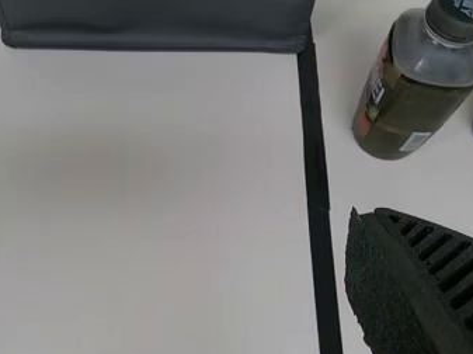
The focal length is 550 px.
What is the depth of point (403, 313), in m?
0.09
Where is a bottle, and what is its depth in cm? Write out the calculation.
Position in the image: (428, 65)
Endpoints: (381, 48), (469, 92)
Apparent span = √((469 − 381)² + (92 − 48)²) = 98 px
Actual span ≈ 7.0 cm
Distance = focal length × actual span ÷ apparent span = 550 × 7.0 ÷ 98 = 39.3 cm
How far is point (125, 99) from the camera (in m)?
0.52
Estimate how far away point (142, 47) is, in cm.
53.8
